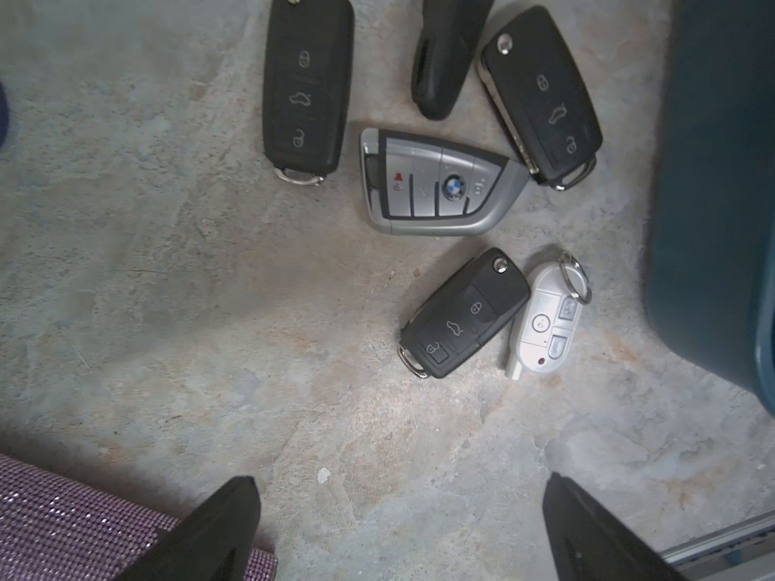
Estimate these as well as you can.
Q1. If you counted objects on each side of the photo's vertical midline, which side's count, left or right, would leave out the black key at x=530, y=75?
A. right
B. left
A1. B. left

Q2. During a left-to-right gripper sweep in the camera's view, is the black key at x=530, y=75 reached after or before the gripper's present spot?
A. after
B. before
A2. A. after

